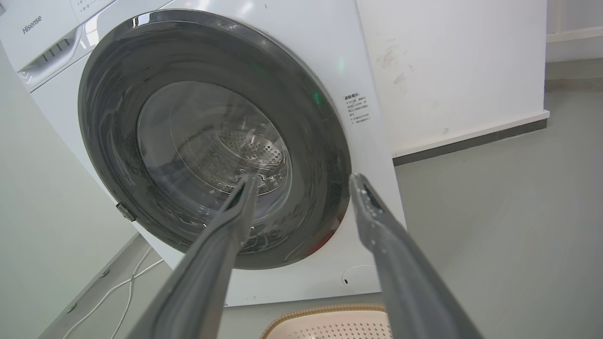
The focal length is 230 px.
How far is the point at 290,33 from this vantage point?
0.320 meters

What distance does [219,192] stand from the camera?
0.541 m

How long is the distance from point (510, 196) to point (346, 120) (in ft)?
2.237

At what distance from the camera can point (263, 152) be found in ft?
1.583

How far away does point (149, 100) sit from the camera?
0.397 metres

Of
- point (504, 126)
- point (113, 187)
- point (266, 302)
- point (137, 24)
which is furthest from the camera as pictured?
point (504, 126)

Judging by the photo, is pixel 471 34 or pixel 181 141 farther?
pixel 471 34

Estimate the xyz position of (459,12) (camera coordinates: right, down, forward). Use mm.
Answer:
(528, -512, 741)

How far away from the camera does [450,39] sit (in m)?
0.785

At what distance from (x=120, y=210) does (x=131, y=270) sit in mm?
940

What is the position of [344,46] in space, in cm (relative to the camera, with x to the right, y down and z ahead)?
(6.2, -16.6, 31.9)

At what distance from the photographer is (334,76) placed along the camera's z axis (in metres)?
0.339

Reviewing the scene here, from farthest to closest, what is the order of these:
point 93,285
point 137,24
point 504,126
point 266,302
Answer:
point 93,285 > point 504,126 > point 266,302 > point 137,24

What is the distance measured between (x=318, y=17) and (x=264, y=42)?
3.21 inches

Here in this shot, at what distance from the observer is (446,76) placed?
2.785ft

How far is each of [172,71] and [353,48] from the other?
267 millimetres

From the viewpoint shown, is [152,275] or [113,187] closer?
[113,187]

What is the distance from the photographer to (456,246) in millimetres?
633

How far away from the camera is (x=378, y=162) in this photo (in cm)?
39.9

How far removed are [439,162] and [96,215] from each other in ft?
5.396

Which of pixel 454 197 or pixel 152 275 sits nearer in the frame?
pixel 454 197

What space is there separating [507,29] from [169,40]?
3.333 ft

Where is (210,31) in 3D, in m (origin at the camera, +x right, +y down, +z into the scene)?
(-0.113, -0.173, 0.293)
